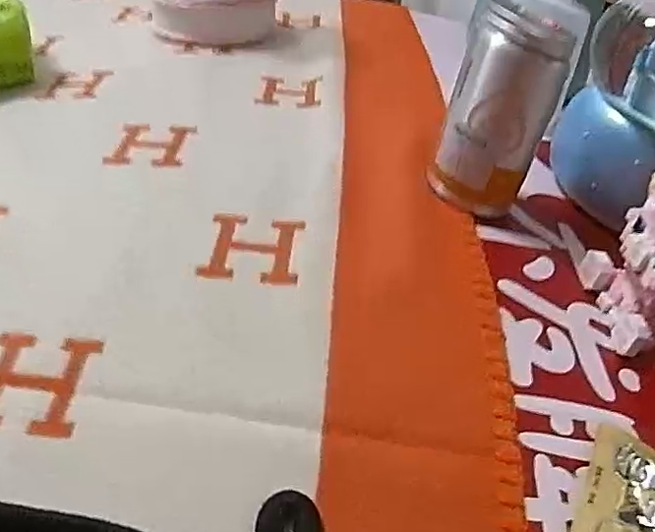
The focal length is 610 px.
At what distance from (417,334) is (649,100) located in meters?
0.224

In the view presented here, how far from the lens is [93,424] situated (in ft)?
0.628

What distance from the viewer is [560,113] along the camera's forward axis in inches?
14.89

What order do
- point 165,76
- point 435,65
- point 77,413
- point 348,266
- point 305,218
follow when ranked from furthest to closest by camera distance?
point 435,65 → point 165,76 → point 305,218 → point 348,266 → point 77,413

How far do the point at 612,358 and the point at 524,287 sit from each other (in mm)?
55

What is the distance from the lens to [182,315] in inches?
9.31

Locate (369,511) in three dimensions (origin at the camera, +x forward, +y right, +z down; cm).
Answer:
(18.6, 1.6, 7.9)

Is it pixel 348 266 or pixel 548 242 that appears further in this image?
pixel 548 242

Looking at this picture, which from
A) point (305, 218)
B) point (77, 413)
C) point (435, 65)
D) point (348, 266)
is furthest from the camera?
point (435, 65)

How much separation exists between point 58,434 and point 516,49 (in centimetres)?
26.7

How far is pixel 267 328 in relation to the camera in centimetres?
23.8

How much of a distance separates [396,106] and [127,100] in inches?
7.14

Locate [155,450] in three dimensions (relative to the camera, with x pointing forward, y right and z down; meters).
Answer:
(0.188, -0.057, 0.061)

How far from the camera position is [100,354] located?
21.5 cm

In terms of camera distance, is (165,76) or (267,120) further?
(165,76)

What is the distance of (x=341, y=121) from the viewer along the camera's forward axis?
1.265 feet

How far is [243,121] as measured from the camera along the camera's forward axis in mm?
368

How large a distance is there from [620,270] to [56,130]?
1.083ft

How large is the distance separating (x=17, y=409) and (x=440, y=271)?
0.196 m

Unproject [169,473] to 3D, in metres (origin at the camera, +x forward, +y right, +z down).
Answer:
(0.183, -0.051, 0.067)

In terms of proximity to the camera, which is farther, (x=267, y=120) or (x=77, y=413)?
(x=267, y=120)

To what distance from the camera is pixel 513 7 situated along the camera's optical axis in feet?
0.917

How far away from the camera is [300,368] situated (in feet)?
0.741
